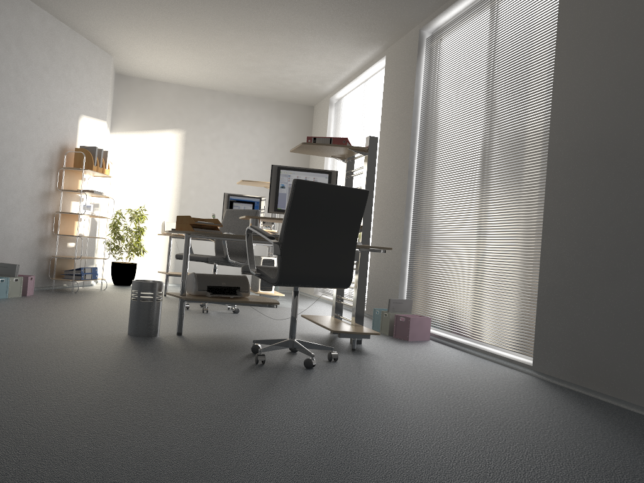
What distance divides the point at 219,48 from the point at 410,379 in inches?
197

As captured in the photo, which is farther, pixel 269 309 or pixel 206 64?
pixel 206 64

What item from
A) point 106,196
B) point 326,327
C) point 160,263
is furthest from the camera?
point 160,263

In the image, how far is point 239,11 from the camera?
5.54 metres

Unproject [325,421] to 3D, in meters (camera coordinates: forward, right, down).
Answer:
(2.19, 0.01, 0.70)

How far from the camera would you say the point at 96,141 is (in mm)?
7059

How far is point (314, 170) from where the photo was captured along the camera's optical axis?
14.2 feet

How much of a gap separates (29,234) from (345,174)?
11.9 ft

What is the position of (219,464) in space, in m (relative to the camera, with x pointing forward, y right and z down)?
(1.67, -0.31, 0.67)

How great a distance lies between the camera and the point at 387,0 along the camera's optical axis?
506 cm

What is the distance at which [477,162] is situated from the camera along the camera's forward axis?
4436 mm

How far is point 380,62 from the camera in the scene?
6506 millimetres

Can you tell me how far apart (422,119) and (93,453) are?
14.7 ft

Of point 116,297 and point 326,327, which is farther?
point 116,297

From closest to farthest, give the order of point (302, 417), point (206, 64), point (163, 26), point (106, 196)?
point (302, 417)
point (163, 26)
point (106, 196)
point (206, 64)

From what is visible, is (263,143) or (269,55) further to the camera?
(263,143)

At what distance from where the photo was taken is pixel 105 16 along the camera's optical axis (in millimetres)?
5960

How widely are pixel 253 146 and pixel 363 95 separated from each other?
89.3 inches

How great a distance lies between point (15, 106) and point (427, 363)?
4.77 meters

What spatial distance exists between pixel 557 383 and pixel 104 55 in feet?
21.3

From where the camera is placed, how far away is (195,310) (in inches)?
215

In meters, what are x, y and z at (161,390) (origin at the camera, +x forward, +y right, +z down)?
(2.44, -0.70, 0.65)

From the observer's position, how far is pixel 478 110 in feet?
14.7
